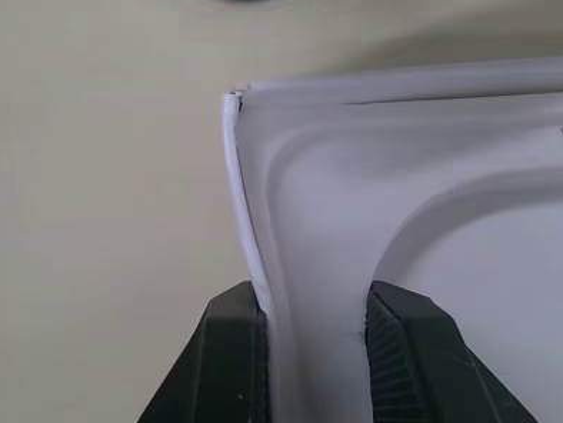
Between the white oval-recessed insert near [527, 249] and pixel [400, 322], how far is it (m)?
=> ~0.049 m
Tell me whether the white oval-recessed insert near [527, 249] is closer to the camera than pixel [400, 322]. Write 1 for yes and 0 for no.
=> 0
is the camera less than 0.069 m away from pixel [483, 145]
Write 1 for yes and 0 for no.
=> 0
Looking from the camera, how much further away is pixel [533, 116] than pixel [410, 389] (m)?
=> About 0.046 m.
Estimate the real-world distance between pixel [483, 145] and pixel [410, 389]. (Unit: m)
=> Somewhere around 0.060 m.
